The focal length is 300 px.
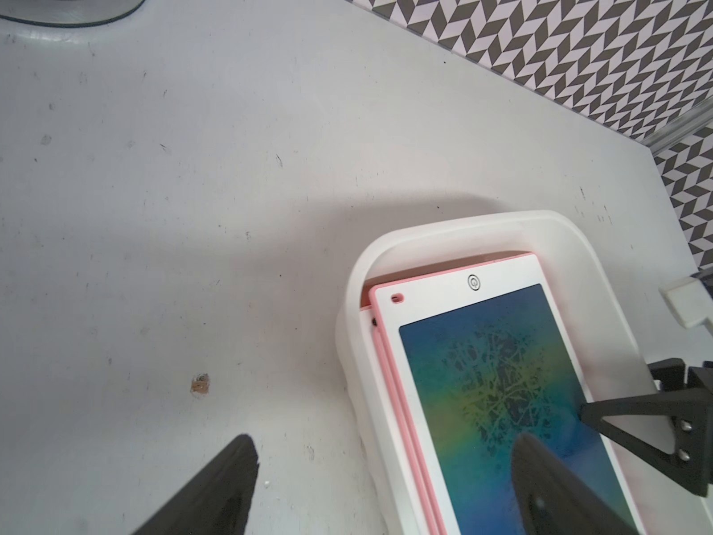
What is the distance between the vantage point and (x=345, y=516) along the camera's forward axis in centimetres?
18.2

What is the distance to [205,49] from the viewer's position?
26.4 cm

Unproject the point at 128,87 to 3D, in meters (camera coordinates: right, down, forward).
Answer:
(-0.169, -0.125, 0.224)

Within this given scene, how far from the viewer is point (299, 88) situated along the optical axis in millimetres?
298

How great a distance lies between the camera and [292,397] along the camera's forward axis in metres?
0.192

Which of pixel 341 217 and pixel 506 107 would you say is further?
pixel 506 107

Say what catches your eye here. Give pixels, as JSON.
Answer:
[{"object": "storage box", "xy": [495, 219]}]

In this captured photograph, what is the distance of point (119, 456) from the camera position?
14.5 centimetres

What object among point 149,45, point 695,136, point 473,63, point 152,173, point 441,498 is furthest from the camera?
point 695,136

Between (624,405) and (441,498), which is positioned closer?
(441,498)

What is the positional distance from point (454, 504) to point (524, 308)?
145 millimetres

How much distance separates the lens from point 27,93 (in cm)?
19.5

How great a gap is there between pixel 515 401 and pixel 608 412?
0.247ft

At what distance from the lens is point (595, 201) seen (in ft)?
1.571

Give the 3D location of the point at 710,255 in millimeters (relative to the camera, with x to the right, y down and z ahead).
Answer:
(699, -23, 591)

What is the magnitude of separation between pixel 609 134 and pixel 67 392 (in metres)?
0.848

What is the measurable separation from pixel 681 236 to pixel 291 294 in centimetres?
80.1

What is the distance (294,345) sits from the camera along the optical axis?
205 millimetres
